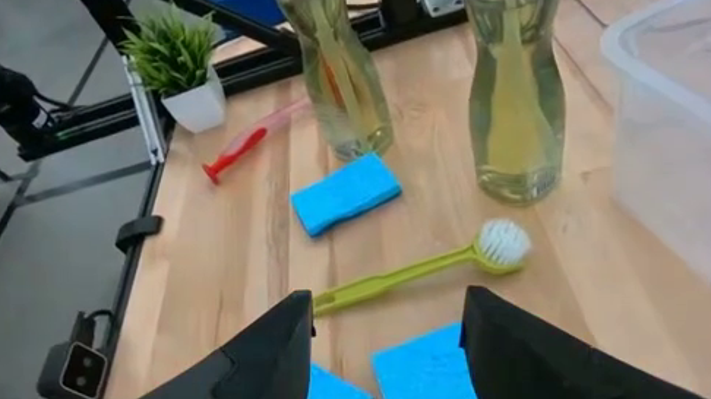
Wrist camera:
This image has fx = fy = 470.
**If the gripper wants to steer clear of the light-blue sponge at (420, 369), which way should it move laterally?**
left

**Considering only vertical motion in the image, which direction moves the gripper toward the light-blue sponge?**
down

